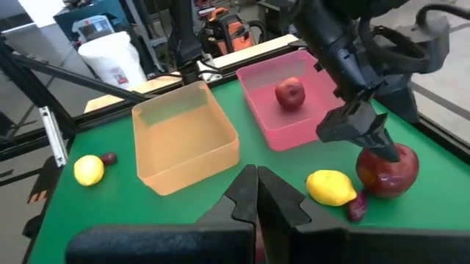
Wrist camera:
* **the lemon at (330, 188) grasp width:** 2.5 in
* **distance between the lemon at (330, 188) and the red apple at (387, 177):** 2.9 in
